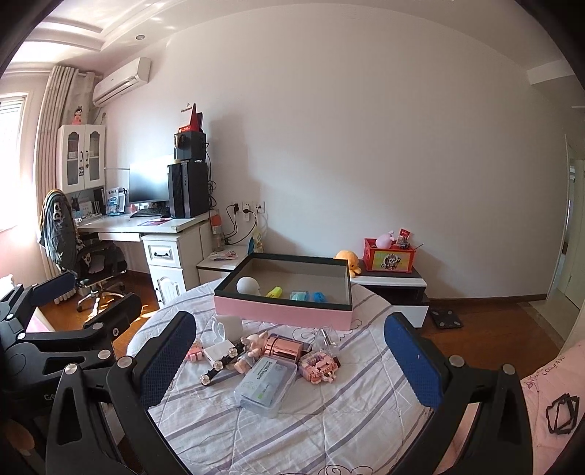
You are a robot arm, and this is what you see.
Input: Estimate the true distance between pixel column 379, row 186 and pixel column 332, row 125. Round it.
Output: 0.5 metres
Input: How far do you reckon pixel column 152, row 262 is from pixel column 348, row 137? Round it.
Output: 1.5 metres
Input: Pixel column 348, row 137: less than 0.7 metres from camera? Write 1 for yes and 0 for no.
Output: 0
